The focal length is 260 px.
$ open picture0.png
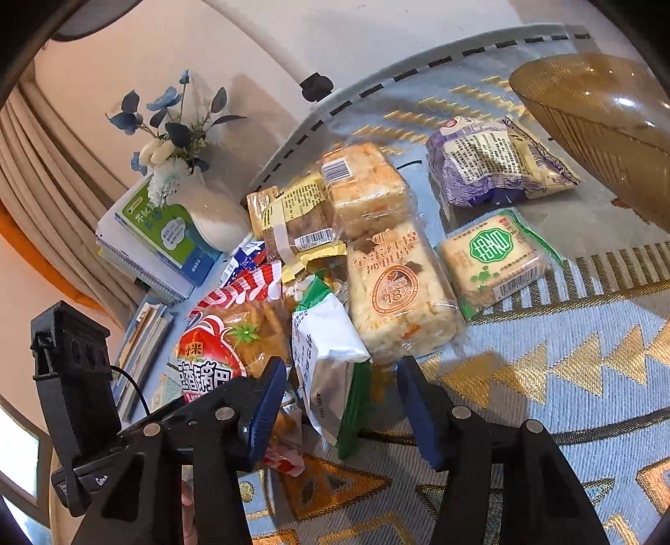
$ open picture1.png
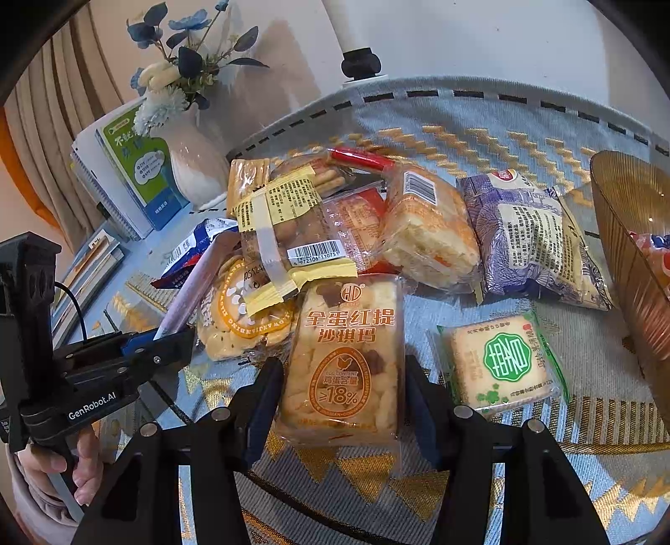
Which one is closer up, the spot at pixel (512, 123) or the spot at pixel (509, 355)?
The spot at pixel (509, 355).

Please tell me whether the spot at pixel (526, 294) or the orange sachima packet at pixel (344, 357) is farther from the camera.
The spot at pixel (526, 294).

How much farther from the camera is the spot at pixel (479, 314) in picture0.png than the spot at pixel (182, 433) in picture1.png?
5.1 cm.

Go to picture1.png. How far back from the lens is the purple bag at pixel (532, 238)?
10.1 cm.

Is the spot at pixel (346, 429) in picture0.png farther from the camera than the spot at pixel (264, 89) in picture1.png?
No.

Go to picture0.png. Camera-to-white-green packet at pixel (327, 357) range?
9.2 cm.

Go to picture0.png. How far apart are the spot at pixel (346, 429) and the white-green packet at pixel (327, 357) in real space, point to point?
3.6 cm.

